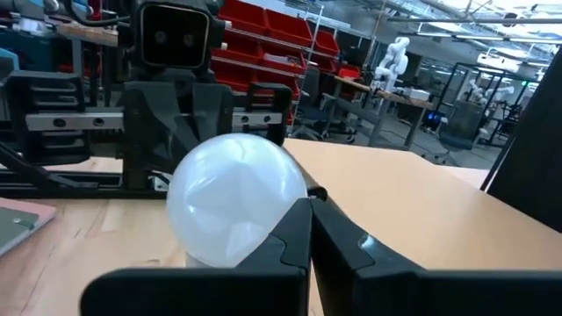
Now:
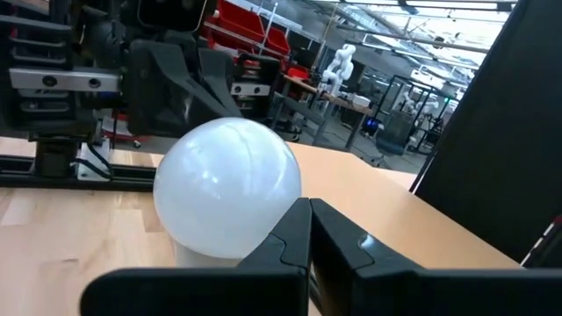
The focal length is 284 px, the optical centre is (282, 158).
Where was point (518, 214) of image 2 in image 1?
out of view
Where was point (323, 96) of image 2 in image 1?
[377, 94]
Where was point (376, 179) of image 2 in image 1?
[439, 178]
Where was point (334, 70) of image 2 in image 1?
[387, 66]
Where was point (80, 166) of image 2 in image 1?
[155, 179]
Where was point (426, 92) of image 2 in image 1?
[497, 77]
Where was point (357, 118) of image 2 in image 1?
[417, 113]
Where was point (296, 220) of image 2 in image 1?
on the gripper
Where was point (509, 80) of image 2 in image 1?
out of view
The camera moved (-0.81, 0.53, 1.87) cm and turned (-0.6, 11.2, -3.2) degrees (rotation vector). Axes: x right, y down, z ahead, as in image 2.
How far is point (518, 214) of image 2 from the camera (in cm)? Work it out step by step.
In image 1: out of view, so can't triangulate
Depth: about 91.9 cm
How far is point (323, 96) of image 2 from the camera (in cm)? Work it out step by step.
In image 1: (377, 94)
Lens distortion: small
With the camera's turn undone = (377, 94) rotated by (0.6, -11.2, 3.2) degrees = (322, 97)
Parallax in x = 322 - 323 = -1 px, too small to triangulate
Depth: about 320.6 cm
